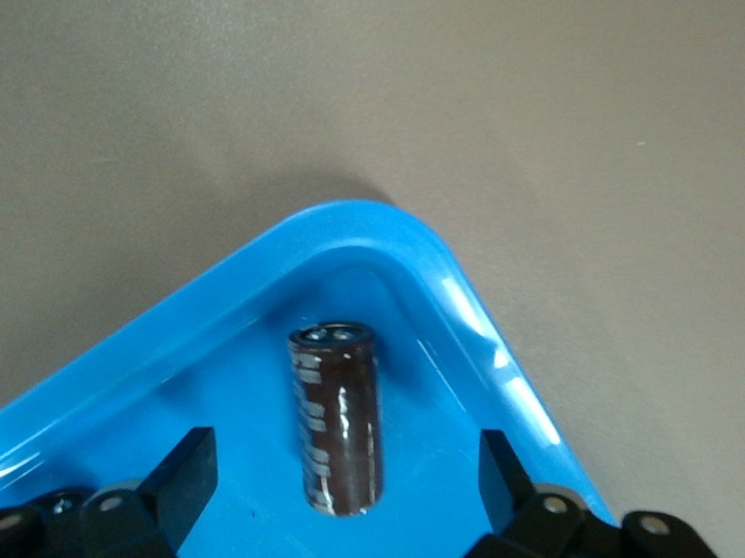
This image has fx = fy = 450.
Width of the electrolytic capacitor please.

1.0 inches

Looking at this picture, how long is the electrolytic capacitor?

2.5 inches

